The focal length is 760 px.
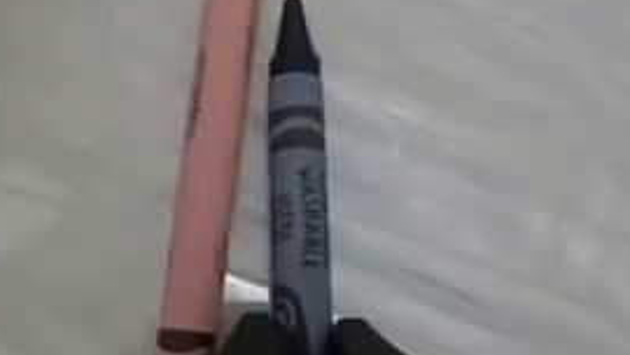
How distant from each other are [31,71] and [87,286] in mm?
36

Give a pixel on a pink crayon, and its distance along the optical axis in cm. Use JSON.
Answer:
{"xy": [211, 129], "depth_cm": 10.8}

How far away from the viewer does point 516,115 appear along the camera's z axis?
12.2 centimetres

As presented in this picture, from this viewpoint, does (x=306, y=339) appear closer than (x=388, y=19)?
Yes

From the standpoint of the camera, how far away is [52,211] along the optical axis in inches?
4.24

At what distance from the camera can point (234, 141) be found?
0.11 metres

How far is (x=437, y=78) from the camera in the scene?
12.2 centimetres

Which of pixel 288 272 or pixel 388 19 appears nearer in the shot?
pixel 288 272

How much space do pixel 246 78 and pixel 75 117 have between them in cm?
2.7

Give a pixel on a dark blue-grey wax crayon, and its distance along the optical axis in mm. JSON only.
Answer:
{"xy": [297, 173], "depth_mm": 104}

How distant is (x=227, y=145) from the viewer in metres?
0.11

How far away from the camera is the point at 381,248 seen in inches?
4.53

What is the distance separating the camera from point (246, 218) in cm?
10.8

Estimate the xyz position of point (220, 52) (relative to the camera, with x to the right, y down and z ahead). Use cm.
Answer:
(-1.4, -1.8, 11.1)

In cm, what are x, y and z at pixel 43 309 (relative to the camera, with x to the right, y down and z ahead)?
(-3.8, 1.8, 10.2)

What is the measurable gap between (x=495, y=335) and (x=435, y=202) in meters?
0.02

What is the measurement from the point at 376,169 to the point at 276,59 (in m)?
0.02

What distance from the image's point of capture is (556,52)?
0.412 feet
